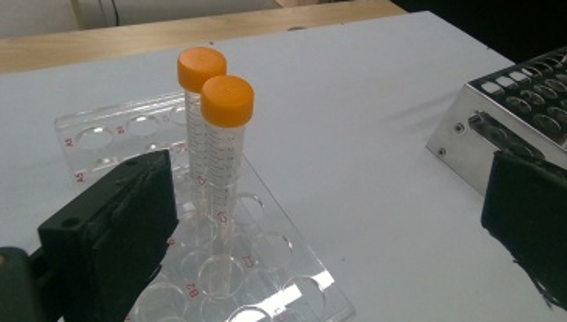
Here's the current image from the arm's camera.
closer one? the point at (499,78) / the point at (326,290)
the point at (326,290)
From where this photo was taken, how far away is the point at (502,145)?
10.2 inches
is the point at (240,266) more distant from the lens than the point at (415,108)
Return a boolean.
false
Depth-wise, which is further back, the point at (277,229) or the point at (163,2)?
the point at (163,2)
